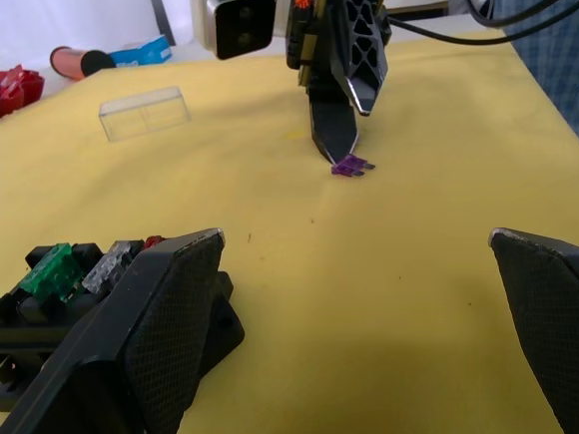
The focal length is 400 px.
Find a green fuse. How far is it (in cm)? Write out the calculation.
Location: (51, 267)
Edge pixels: (35, 300), (74, 256)
Apparent size = sqrt((74 - 35)^2 + (300 - 256)^2) = 59 px
Real size: about 1.8 cm
Depth = focal length * real size / apparent size = 400 * 1.8 / 59 = 12.2 cm
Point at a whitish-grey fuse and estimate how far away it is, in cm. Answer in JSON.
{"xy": [116, 263], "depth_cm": 12.0}
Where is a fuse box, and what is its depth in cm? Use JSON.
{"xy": [59, 301], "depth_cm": 11.9}
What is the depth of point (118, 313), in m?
0.06
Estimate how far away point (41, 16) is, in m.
0.84
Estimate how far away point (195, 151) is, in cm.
27.3
